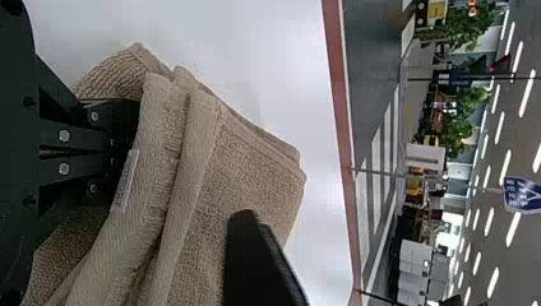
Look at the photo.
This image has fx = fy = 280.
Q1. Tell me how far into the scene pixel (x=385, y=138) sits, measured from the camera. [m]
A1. 4.782 m, roughly.

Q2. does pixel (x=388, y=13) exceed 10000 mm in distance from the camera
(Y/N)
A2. N.

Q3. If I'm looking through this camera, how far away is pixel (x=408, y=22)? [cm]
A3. Depth: 548.6 cm.

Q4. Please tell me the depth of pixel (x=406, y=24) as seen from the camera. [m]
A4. Maybe 5.271 m.

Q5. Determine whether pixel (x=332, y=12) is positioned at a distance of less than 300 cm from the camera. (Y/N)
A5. Y.

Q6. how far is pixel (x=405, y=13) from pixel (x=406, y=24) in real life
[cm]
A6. approx 26.7 cm

